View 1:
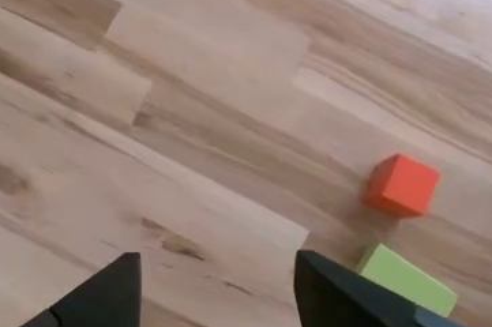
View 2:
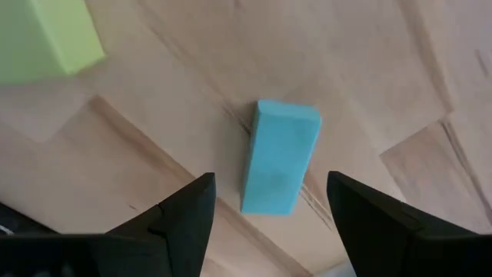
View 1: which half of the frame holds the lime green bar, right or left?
right
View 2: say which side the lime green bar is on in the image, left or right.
left
